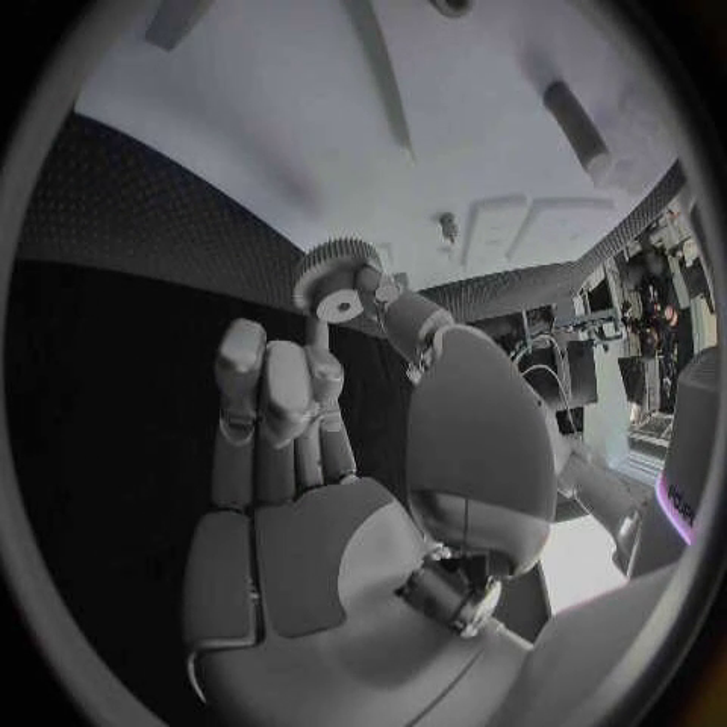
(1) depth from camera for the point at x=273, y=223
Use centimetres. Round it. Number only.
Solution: 14
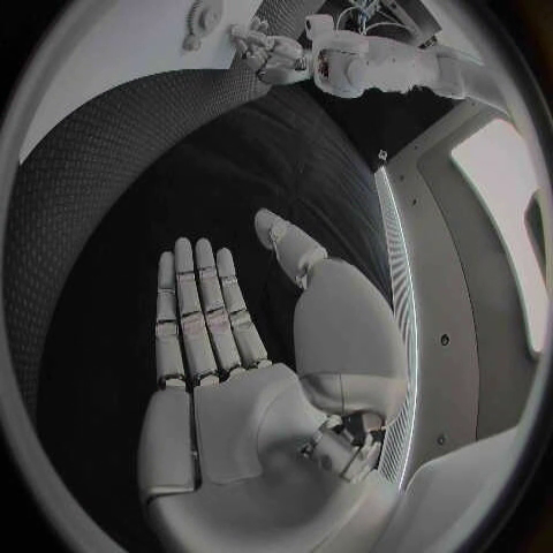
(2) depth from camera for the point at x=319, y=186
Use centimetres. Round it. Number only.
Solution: 117
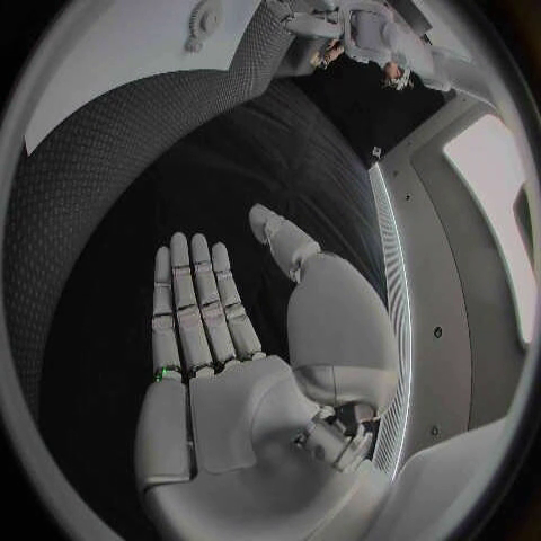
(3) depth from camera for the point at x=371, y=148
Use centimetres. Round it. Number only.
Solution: 215
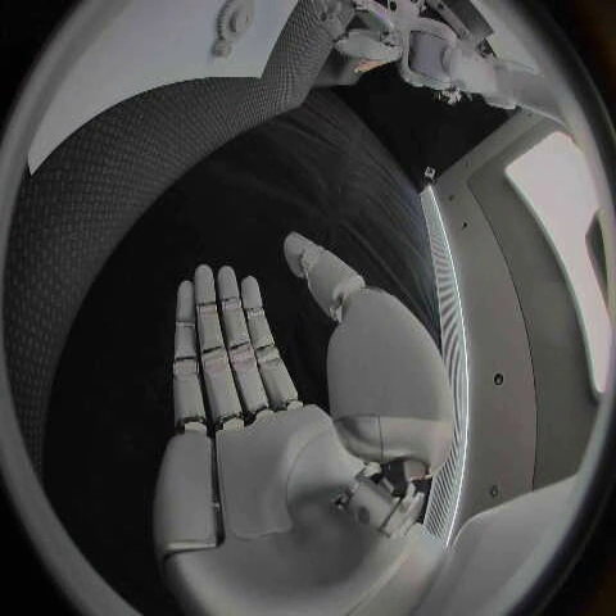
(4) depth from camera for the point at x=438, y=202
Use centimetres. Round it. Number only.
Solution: 212
